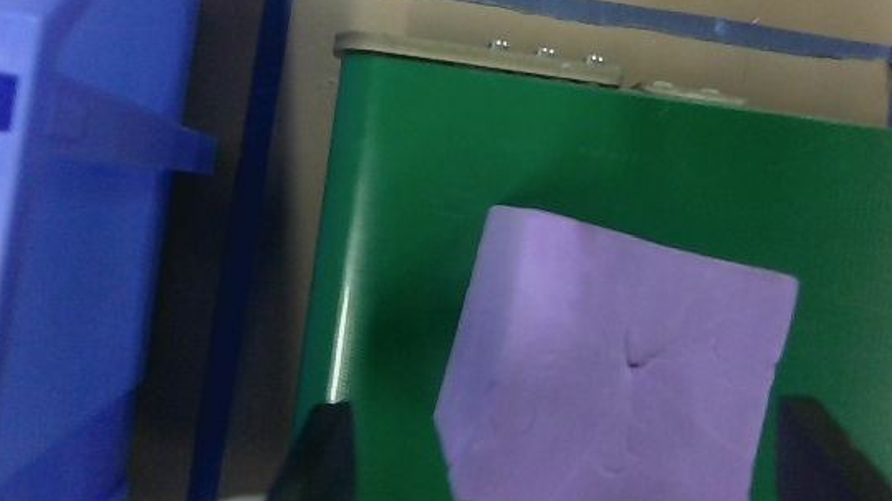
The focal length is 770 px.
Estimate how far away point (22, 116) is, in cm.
13.1
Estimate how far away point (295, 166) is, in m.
0.269
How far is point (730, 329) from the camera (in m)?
0.180
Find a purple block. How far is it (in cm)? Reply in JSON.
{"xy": [613, 364], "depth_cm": 17.5}
